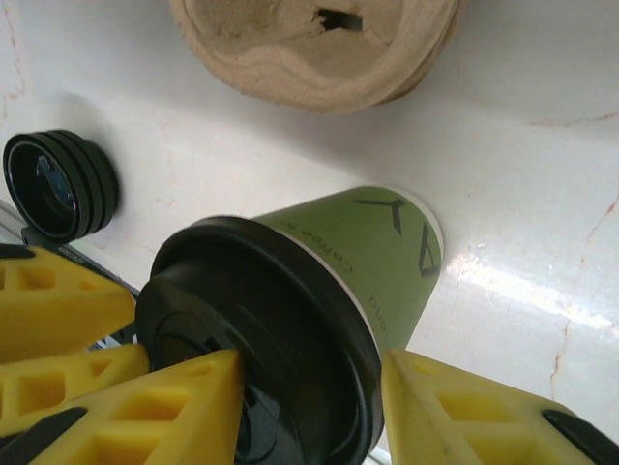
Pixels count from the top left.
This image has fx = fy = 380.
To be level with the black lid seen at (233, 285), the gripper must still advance 1.0 centimetres.
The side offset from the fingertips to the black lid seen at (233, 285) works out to 2.0 centimetres to the left.
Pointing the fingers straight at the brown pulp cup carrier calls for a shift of 0.0 centimetres to the right and 6.8 centimetres up.
